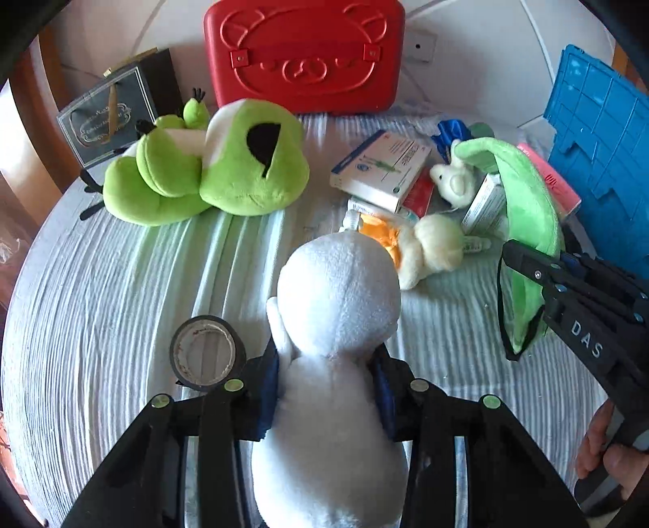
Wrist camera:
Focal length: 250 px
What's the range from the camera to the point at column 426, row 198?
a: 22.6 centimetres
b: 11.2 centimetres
a: 22.6 centimetres
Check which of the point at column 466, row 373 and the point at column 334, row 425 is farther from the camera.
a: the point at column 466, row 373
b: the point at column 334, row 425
a: the point at column 466, row 373
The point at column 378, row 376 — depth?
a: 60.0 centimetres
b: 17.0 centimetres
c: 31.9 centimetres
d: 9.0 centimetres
d: 9.0 centimetres
